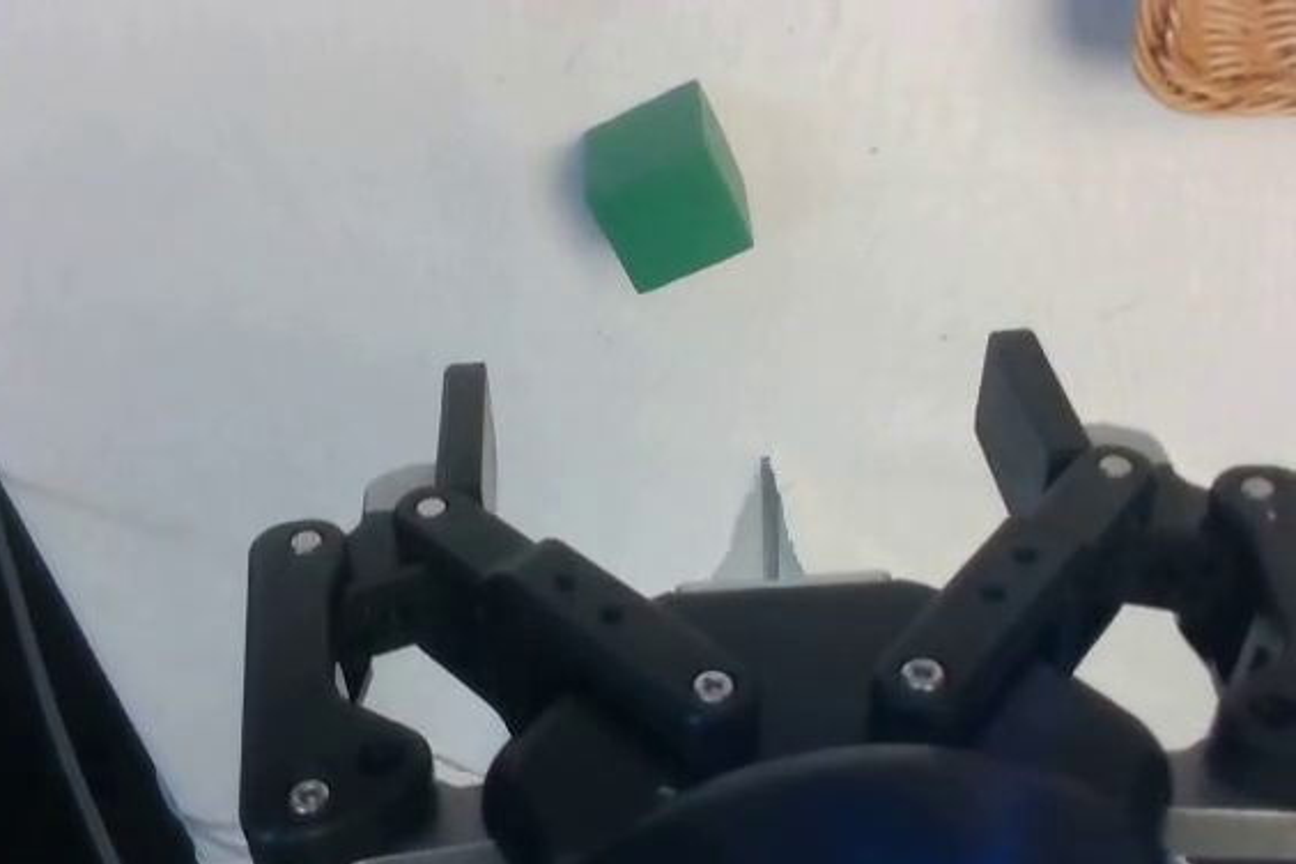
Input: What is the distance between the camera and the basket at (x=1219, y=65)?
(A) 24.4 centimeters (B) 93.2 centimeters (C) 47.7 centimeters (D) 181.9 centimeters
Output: C
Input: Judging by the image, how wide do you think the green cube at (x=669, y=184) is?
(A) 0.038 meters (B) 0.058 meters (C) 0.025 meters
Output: B
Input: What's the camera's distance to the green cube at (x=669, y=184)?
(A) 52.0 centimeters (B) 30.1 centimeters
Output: A
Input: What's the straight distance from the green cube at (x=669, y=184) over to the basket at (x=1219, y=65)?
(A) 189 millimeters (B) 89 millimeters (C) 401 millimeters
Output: A
